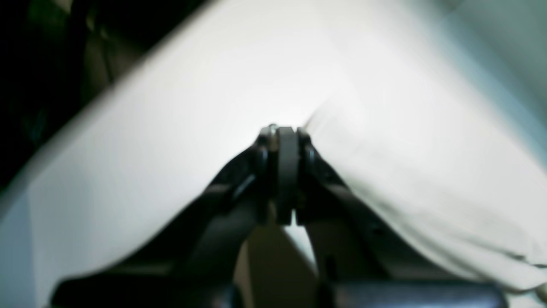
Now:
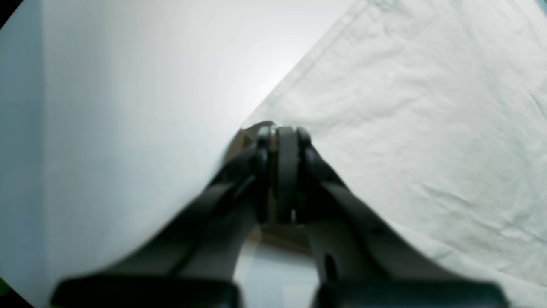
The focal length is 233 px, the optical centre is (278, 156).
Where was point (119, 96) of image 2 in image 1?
hidden
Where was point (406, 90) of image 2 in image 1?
hidden
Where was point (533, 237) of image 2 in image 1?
out of view
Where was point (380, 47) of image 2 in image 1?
hidden
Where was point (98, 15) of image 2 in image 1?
[81, 201]
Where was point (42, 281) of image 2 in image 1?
out of view
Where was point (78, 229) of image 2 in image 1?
out of view
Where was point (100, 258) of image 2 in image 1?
out of view
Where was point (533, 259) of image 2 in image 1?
out of view
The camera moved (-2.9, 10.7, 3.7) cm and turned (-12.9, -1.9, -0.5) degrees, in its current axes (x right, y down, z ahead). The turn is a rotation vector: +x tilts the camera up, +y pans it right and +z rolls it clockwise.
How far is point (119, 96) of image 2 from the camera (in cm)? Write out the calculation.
Same point in image 1: hidden, so can't triangulate
Depth: about 18.2 cm
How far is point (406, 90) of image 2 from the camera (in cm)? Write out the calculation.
Same point in image 1: hidden, so can't triangulate
Depth: about 24.4 cm
